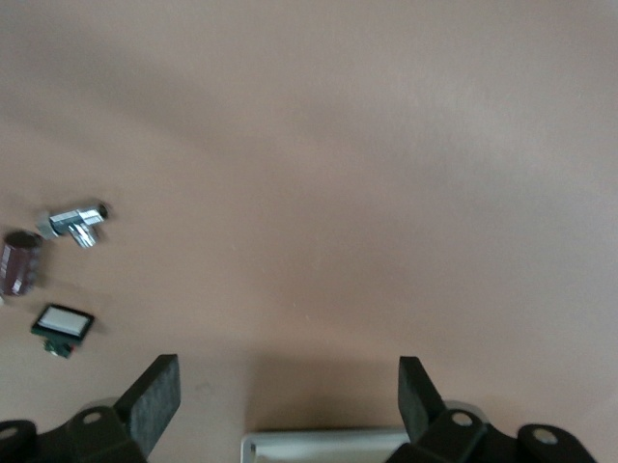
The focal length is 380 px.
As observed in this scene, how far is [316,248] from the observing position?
401 millimetres

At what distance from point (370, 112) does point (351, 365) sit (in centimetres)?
32.1

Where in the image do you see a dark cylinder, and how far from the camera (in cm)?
[19,263], 35.4 cm

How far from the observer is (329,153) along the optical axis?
35.3 centimetres

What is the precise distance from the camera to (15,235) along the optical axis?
1.161 ft

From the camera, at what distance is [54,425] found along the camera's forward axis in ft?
1.63

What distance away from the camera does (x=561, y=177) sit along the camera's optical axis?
386mm

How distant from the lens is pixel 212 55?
30.5cm

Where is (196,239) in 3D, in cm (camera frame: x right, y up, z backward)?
(-11.8, -0.4, -38.3)

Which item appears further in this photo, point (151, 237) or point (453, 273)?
point (453, 273)

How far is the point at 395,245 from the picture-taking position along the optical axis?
40.8 cm

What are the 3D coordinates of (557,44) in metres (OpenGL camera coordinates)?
(0.214, 0.167, -0.324)

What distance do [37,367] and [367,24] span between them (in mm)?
522

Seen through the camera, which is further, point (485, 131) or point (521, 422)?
point (521, 422)

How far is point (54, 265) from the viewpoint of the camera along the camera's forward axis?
38.3cm

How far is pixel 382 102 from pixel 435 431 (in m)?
0.29

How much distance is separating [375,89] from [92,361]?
1.457 feet

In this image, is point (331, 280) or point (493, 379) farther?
point (493, 379)
